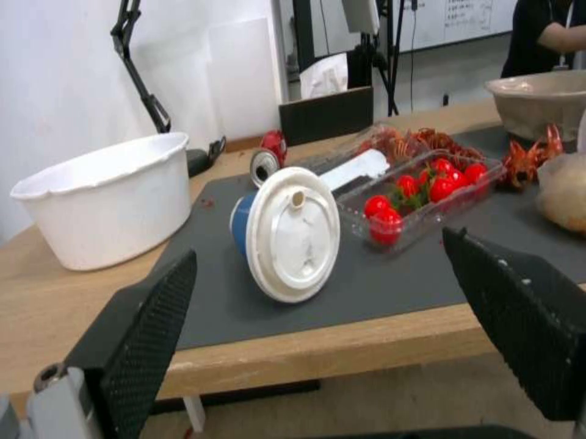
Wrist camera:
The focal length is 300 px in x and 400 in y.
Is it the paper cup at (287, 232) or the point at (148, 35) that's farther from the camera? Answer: point at (148, 35)
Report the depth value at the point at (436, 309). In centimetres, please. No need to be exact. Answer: 24
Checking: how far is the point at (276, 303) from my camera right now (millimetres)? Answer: 273
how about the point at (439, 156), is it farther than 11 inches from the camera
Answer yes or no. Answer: yes
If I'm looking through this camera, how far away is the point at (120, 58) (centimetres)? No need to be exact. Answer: 77
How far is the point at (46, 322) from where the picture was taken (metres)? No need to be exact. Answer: 0.32
